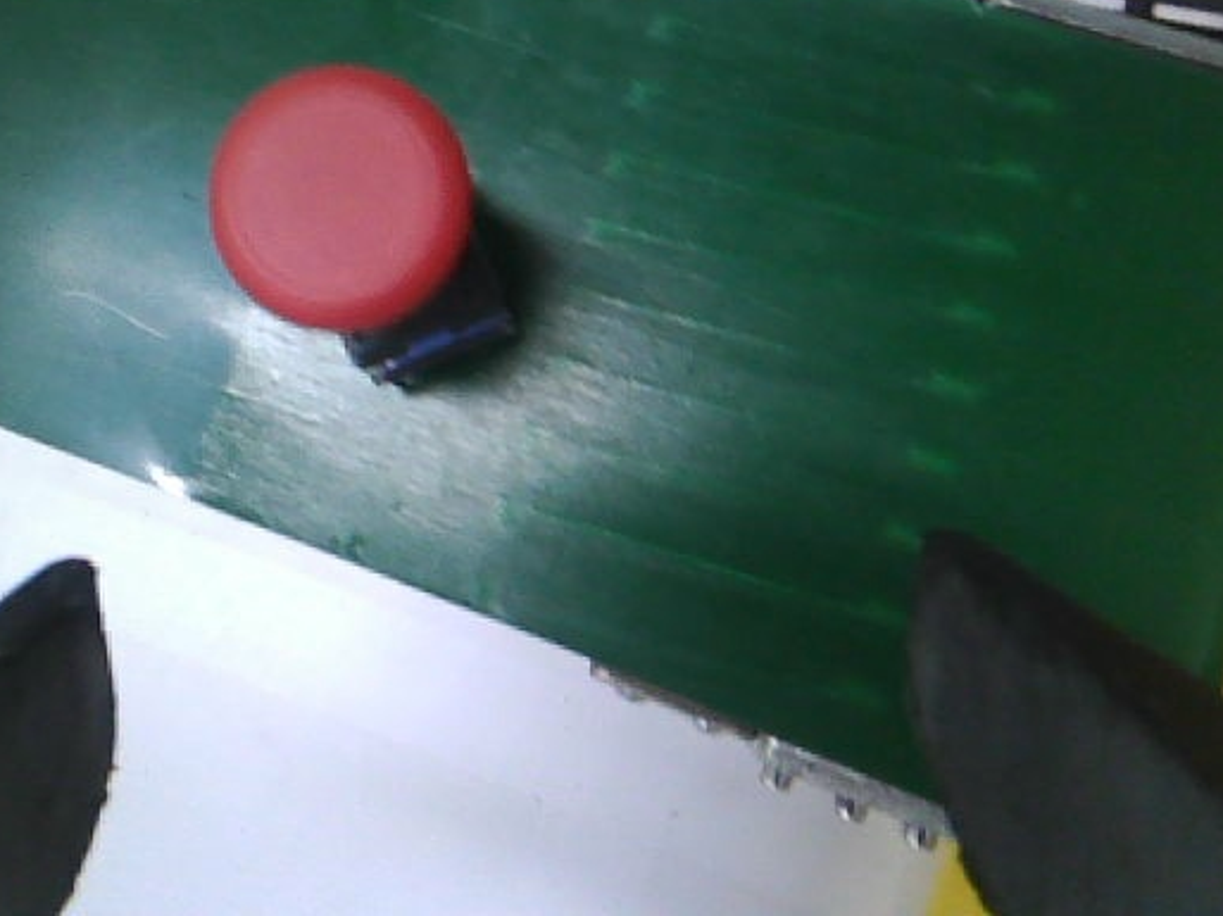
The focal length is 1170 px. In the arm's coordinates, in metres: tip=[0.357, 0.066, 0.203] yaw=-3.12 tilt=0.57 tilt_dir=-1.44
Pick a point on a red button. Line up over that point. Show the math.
Red button: at (341, 177)
Where the gripper would land: (568, 604)
Error right in the picture ≈ -0.026 m
Error up in the picture ≈ 0.059 m
Picture right, in the arm's axes = (cos(yaw), sin(yaw)) = (cos(-3.12), sin(-3.12)) = (-1.000, -0.022)
Picture up, in the arm's axes = (-sin(yaw), cos(yaw)) = (0.022, -1.000)
Move = error right · picture right + error up · picture up = -0.026 · (-1.000, -0.022) + 0.059 · (0.022, -1.000) = (0.027, -0.058) m
Target = tip + move = (0.357, 0.066) + (0.027, -0.058) = (0.384, 0.008) m
Length of the move = √(0.027² + (-0.058)²) = 0.064 m
Lined up to begin with (within 0.02 m)? 0.064 ≥ 0.02, so no
